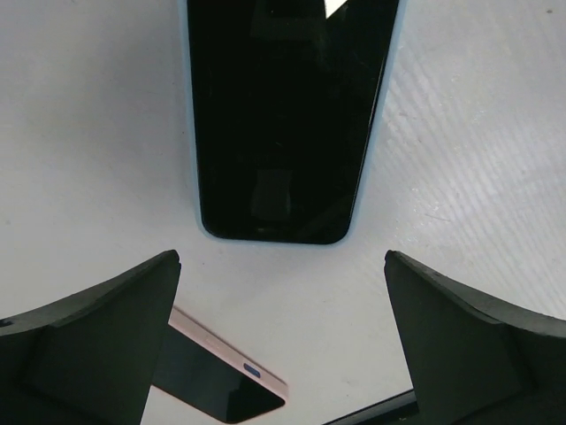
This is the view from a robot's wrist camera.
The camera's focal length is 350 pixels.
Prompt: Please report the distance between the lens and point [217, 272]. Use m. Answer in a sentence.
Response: The distance between the lens and point [217, 272] is 0.213 m.

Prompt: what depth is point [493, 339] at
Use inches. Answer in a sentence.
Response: From the lens, point [493, 339] is about 2.9 in away.

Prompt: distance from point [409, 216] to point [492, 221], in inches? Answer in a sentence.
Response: The straight-line distance between point [409, 216] and point [492, 221] is 1.8 in.

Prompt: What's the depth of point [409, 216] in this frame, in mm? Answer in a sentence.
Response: From the viewpoint of this photo, point [409, 216] is 189 mm away.

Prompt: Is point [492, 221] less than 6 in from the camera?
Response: no

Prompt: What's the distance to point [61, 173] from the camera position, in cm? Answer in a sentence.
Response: In camera coordinates, point [61, 173] has a depth of 17.4 cm.

